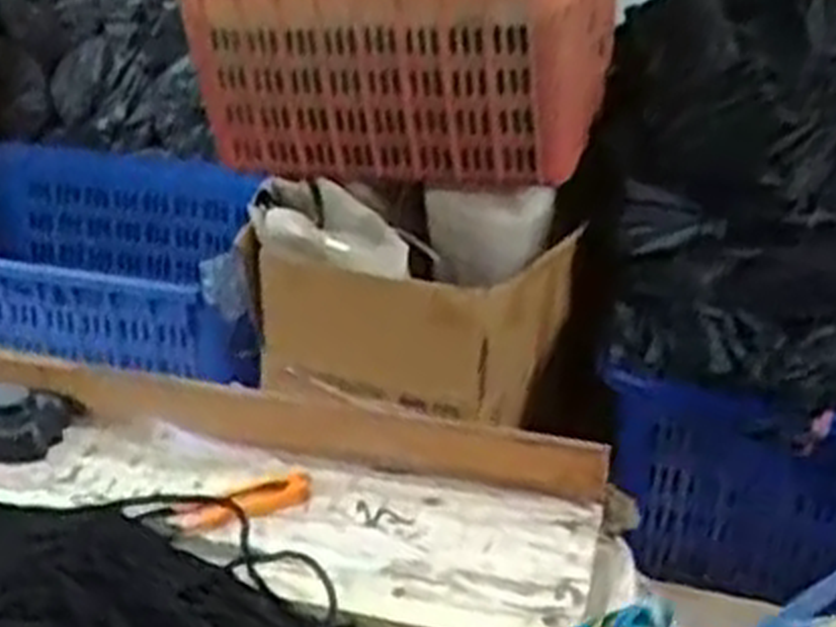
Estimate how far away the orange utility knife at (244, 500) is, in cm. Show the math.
Edges: (166, 523), (311, 484)
Actual span parallel to the image plane ~ 7.5 cm
Span in the image = sqrt((311 - 166)**2 + (523 - 484)**2) = 150 px
Focal length ~ 1200 px
Depth = focal length * actual span / span in the image = 1200 * 7.5 / 150 = 60.0 cm
